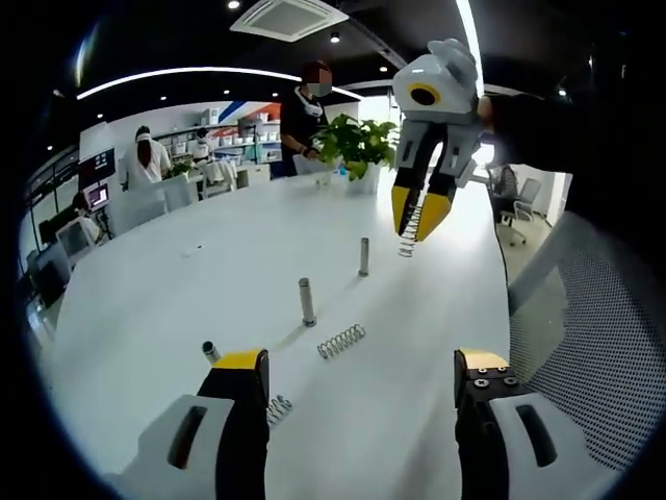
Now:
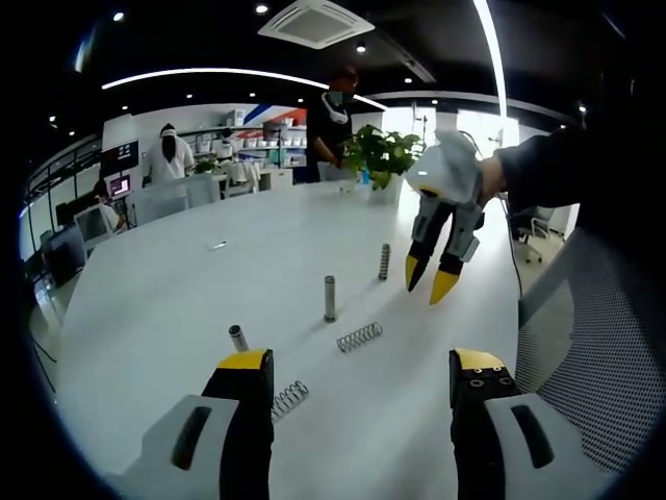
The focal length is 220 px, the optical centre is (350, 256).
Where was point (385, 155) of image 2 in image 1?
[361, 145]
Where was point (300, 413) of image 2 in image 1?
[287, 424]
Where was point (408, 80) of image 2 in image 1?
[383, 69]
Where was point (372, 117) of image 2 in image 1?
[347, 107]
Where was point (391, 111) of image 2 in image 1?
[367, 101]
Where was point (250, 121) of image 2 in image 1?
[224, 119]
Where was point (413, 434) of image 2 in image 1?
[405, 442]
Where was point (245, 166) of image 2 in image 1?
[221, 164]
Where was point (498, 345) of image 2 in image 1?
[490, 339]
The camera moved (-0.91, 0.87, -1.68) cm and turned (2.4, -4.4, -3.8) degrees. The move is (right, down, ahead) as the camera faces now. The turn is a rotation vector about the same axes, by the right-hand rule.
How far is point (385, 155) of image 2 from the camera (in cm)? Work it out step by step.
Same point in image 1: (361, 145)
Lens distortion: too large to triangulate
Estimated depth ≈ 75.1 cm
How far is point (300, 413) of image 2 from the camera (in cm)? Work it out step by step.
Same point in image 1: (287, 424)
Lens distortion: too large to triangulate
Estimated depth ≈ 14.5 cm
